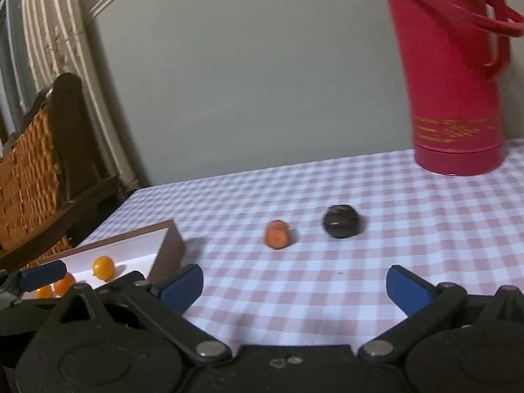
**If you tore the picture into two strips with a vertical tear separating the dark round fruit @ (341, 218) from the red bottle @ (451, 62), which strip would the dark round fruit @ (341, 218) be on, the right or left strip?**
left

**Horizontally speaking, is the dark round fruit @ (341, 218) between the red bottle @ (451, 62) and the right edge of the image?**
no

